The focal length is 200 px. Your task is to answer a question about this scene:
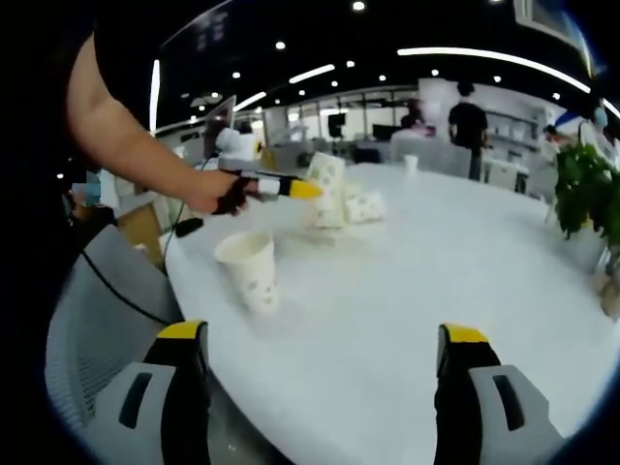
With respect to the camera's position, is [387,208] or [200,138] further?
[200,138]

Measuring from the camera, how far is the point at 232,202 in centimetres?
32.3

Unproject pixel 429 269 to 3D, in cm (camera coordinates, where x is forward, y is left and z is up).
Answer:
(29.6, -17.5, -5.7)

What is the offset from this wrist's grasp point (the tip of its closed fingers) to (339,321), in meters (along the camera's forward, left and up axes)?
(0.105, -0.011, -0.049)

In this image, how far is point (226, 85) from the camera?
3663 millimetres

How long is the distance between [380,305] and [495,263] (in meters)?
0.252

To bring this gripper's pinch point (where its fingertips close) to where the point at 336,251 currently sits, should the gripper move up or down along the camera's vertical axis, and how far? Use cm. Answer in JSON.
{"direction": "up", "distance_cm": 2.5}

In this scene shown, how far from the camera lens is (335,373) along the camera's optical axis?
17.1 cm

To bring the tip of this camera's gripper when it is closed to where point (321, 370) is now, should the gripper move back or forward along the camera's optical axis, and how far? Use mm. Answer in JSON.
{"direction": "forward", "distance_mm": 47}

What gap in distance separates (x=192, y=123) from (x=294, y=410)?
6539 mm

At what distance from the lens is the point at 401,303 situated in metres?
0.244

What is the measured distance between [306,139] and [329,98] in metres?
1.371

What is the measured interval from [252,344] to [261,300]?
56 millimetres

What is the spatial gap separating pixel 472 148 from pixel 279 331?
8.321 ft

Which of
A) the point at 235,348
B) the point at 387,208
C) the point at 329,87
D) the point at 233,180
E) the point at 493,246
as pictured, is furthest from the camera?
the point at 329,87

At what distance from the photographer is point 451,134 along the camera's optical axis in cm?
187.5

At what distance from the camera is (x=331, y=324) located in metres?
0.230

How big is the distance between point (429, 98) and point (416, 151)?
12.829 feet

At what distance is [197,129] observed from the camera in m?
4.538

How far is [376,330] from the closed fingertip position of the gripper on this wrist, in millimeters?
115

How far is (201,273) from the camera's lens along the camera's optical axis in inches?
13.24

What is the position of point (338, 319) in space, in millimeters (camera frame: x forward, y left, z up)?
(236, -21, -103)

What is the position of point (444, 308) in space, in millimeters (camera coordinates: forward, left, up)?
(223, -162, -97)

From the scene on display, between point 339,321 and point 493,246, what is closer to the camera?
point 339,321

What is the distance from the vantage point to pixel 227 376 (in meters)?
0.164

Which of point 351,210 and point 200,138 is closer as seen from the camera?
point 351,210

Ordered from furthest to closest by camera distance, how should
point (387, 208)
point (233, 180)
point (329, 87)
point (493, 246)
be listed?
point (329, 87) > point (387, 208) > point (493, 246) > point (233, 180)
